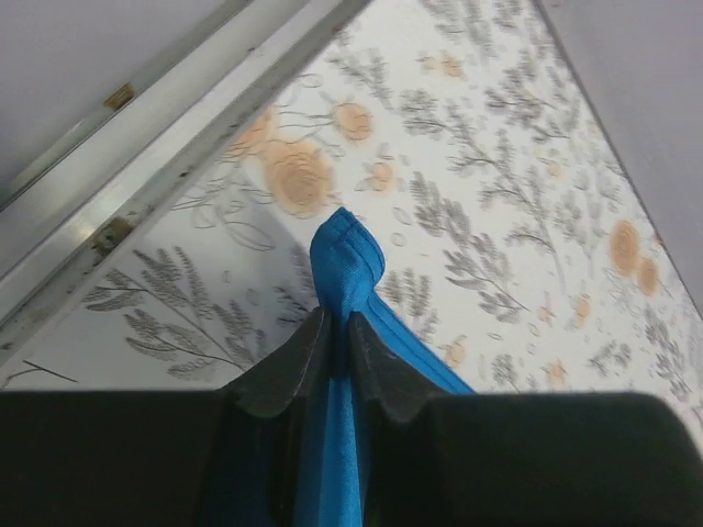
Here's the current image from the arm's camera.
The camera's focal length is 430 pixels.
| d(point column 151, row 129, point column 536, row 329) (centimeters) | 23.0 |
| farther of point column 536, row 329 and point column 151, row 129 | point column 536, row 329 |
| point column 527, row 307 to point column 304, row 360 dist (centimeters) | 19.5 |
